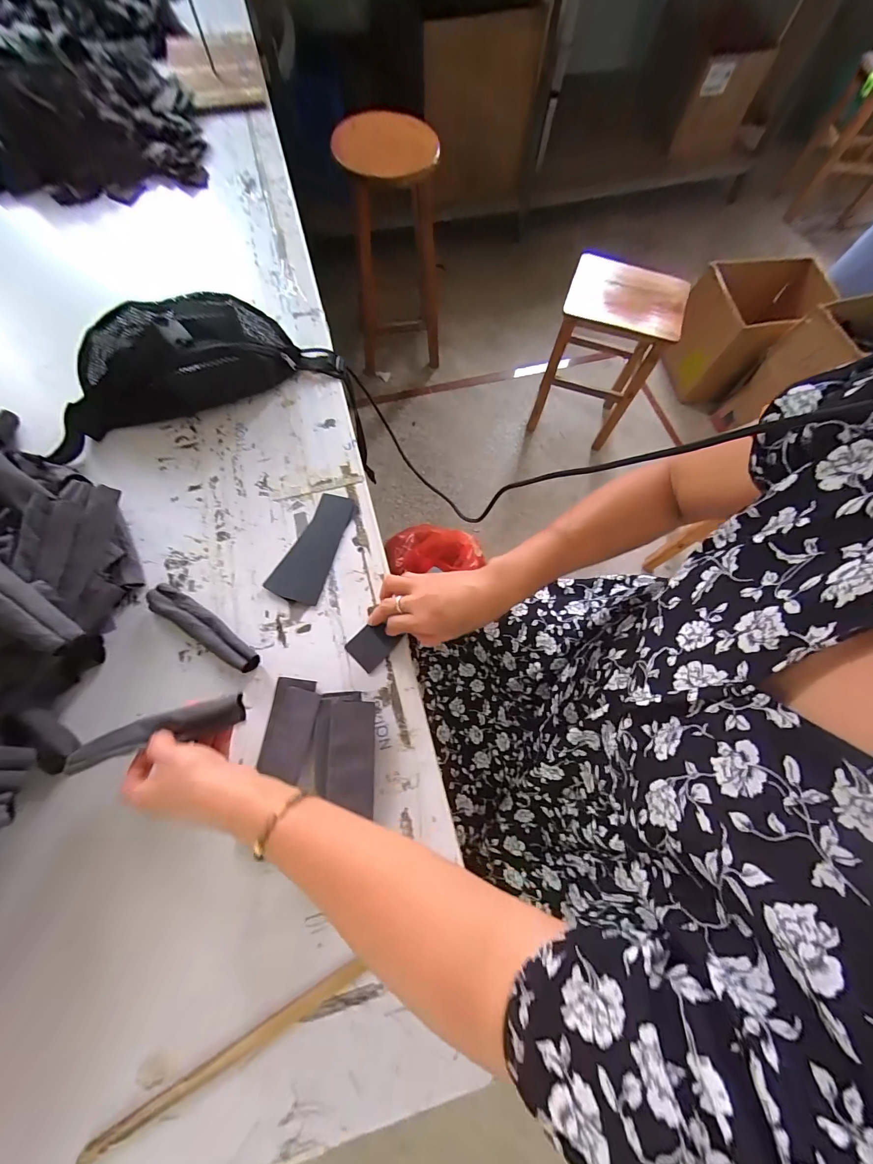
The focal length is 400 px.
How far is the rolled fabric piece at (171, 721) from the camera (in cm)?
37.0
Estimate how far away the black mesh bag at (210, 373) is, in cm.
53.2
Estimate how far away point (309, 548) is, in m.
0.496
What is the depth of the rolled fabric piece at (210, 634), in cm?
45.2
